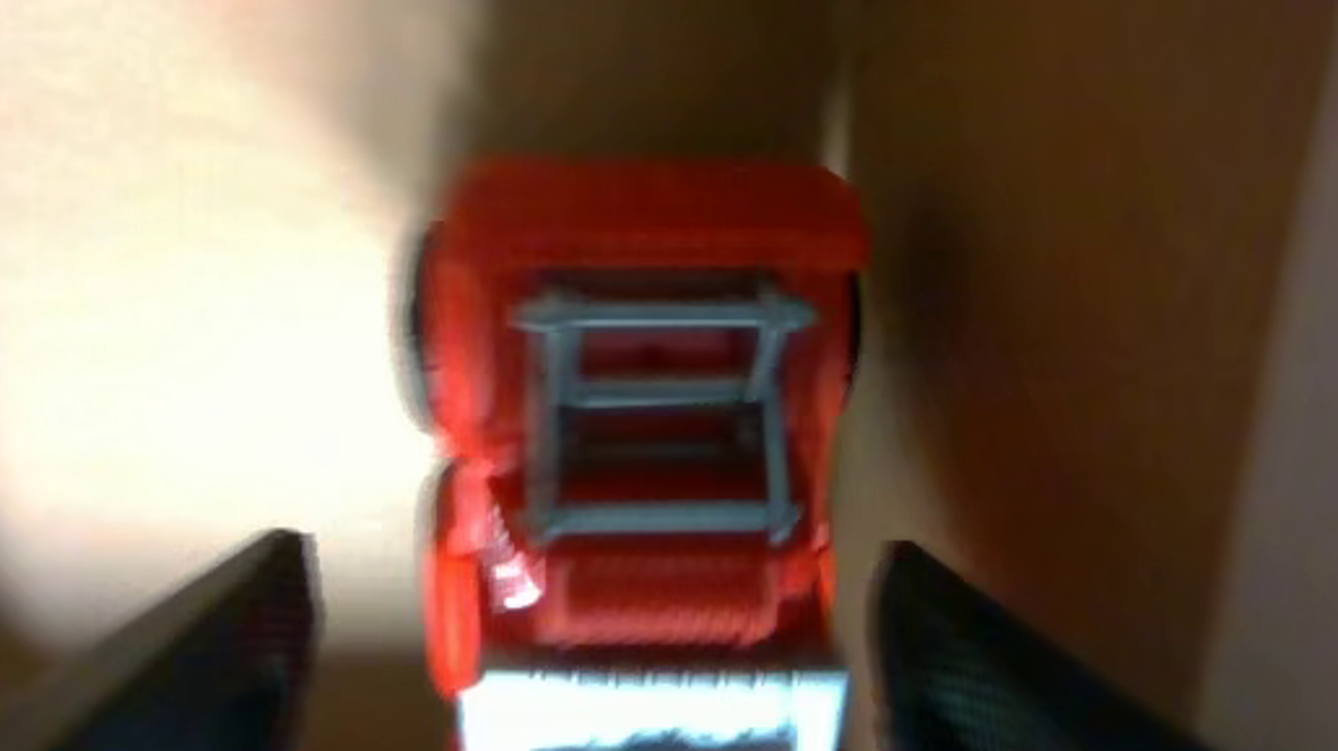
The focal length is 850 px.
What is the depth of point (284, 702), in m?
0.088
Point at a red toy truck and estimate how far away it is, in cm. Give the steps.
Position in the image: (637, 297)
Edge pixels: (633, 671), (639, 161)
Size in pixels = sqrt((639 - 633)^2 + (671 - 161)^2) = 510 px
Actual size: about 5.7 cm
Distance from the camera = focal length * actual size / size in pixels = 850 * 5.7 / 510 = 9.5 cm
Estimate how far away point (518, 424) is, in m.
0.091
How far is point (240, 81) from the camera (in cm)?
13.5
